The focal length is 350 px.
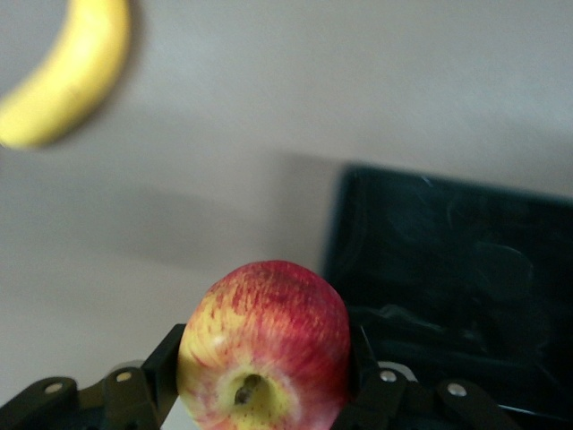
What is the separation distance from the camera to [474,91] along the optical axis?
0.284 meters

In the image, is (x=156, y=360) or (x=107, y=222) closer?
(x=156, y=360)

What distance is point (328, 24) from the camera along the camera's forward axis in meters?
0.282

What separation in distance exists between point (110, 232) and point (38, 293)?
4.67 inches

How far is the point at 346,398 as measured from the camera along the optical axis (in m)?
0.121

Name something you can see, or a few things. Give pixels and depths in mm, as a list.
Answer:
- apple (269, 331): 115 mm
- box (448, 260): 319 mm

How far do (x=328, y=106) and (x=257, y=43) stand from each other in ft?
0.260

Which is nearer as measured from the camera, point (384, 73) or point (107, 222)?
point (384, 73)

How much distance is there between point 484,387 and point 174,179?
370 millimetres

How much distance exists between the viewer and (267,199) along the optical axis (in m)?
0.325

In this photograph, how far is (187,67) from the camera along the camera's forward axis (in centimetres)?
30.2

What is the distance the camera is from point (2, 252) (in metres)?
0.368

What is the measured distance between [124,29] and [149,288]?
24.3cm

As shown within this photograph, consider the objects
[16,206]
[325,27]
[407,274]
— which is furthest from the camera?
[16,206]

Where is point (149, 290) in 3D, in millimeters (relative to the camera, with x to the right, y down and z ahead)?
(-147, 75, 362)

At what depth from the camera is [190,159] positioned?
32.3 centimetres

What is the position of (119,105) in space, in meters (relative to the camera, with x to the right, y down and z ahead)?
(-0.156, -0.104, 0.317)

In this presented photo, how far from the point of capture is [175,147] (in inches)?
12.64
